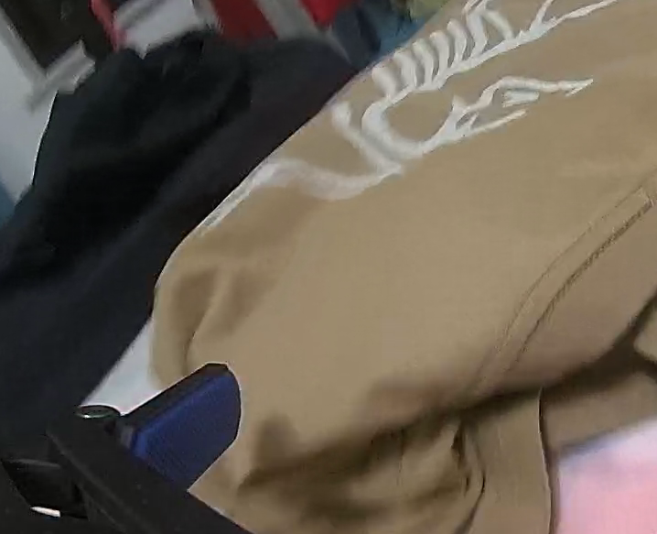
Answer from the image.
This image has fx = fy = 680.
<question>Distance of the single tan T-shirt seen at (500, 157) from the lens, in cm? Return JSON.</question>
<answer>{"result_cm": 20.5}</answer>
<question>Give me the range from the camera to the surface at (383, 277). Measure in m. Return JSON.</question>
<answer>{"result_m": 0.192}</answer>
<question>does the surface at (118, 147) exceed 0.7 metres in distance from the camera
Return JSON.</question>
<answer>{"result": false}</answer>
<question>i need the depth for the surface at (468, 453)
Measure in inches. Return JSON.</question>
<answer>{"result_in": 7.0}</answer>
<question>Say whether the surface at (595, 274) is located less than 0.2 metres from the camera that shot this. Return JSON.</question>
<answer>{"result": true}</answer>
